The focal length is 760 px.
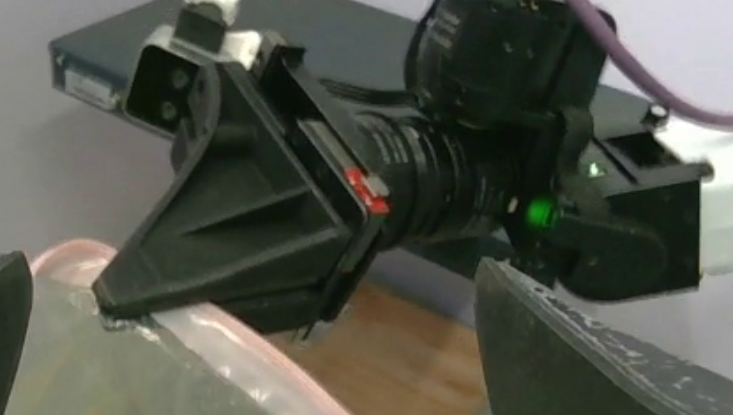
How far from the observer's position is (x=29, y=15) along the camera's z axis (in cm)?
66.9

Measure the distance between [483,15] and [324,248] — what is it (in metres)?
0.124

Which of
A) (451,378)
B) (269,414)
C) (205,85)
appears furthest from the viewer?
(451,378)

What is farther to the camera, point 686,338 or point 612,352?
point 686,338

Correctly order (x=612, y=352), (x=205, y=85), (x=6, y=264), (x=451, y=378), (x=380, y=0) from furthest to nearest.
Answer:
(x=380, y=0)
(x=451, y=378)
(x=205, y=85)
(x=6, y=264)
(x=612, y=352)

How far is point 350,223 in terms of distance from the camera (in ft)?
0.824

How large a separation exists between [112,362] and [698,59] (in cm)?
66.4

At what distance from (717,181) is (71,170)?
65.2cm

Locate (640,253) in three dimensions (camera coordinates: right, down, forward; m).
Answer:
(0.114, 0.019, 0.337)

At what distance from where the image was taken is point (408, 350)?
0.818 meters

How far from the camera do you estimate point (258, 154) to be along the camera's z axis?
272 mm

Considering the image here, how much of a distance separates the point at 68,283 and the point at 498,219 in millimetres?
197

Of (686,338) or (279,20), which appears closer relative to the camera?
(279,20)

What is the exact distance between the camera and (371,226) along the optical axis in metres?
0.252

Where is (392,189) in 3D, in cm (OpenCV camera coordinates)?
(0.9, -0.7, 29.3)

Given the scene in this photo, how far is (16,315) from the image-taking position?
0.135 meters

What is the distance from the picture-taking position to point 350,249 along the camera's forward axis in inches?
10.04

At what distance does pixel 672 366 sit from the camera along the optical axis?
3.85 inches

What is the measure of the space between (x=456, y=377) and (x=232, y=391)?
2.007 feet

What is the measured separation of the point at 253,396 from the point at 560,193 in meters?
0.172

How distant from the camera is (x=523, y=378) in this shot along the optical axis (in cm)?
12.1

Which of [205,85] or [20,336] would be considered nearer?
[20,336]

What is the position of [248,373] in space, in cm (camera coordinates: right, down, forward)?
(-3.3, 4.6, 21.2)
